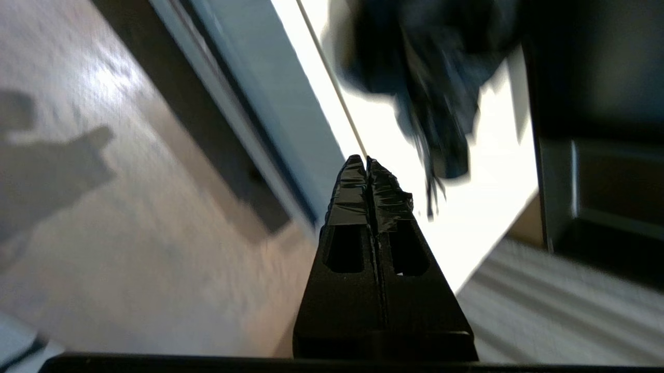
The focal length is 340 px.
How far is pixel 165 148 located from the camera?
60.2cm

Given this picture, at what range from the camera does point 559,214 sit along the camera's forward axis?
28.79 inches

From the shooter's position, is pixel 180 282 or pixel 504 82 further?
pixel 180 282

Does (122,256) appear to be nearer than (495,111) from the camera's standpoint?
No

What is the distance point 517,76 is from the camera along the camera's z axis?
472mm

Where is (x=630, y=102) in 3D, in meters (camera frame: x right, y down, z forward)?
(0.433, -0.125, 0.478)

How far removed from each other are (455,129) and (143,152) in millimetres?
523

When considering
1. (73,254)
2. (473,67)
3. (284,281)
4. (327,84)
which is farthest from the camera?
(284,281)

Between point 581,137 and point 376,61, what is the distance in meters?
0.46

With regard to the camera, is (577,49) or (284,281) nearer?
(577,49)

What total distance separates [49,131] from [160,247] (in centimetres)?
25.8

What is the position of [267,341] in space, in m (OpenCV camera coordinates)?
(-0.161, 0.381, 0.825)

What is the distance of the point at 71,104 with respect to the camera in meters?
0.51

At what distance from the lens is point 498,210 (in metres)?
0.54

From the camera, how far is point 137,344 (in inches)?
25.25

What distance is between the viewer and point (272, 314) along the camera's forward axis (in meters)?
0.82

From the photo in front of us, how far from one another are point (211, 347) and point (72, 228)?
0.38 m

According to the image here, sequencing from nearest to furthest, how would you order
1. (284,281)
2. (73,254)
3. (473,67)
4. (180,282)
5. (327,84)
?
1. (473,67)
2. (327,84)
3. (73,254)
4. (180,282)
5. (284,281)

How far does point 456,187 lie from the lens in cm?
43.6

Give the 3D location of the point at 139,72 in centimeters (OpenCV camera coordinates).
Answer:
(-32.3, -19.3, 55.4)

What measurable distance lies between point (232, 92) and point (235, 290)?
1.656ft

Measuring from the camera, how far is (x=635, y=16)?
423 mm

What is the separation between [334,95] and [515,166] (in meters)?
0.39
